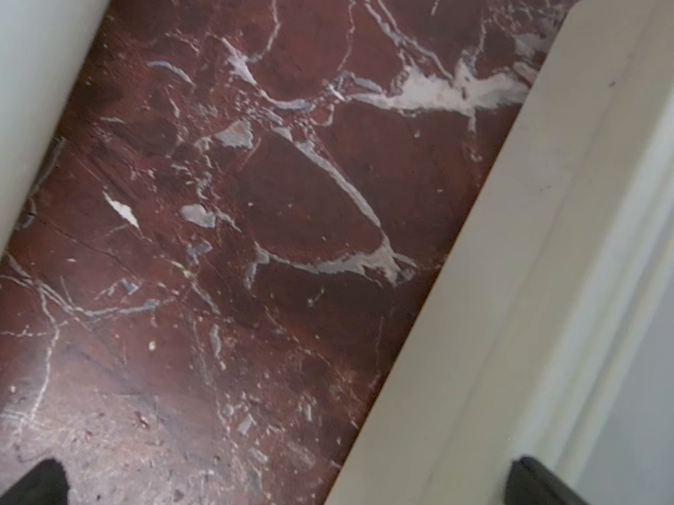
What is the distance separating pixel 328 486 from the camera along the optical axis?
0.577ft

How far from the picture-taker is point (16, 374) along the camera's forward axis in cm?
14.8

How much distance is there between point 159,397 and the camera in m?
0.160

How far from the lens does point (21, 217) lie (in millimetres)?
148

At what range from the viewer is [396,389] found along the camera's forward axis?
169 millimetres

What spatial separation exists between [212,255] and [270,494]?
0.284 feet

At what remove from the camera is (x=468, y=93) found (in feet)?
0.612

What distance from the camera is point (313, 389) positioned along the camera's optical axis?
0.174 metres

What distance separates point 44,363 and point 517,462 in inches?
5.89

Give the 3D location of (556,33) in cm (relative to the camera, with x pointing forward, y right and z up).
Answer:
(19.5, 9.1, 8.6)

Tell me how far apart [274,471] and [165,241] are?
0.090 meters

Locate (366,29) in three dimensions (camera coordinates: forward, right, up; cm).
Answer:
(17.6, 1.1, 8.3)

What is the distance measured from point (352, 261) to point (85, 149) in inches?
4.21

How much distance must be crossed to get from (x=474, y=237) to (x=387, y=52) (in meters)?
0.076

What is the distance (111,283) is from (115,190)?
0.032m

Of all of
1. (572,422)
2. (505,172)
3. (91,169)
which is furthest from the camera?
(505,172)

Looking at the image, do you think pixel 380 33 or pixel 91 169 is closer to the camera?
pixel 91 169

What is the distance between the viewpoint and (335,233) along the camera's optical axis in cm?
17.5

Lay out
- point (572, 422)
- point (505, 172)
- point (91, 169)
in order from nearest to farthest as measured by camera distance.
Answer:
1. point (572, 422)
2. point (91, 169)
3. point (505, 172)

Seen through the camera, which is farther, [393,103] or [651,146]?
[393,103]

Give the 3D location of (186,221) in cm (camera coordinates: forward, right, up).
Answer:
(16.1, -5.7, 1.1)

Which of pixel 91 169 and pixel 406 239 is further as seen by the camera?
pixel 406 239

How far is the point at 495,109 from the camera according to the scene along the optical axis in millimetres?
189
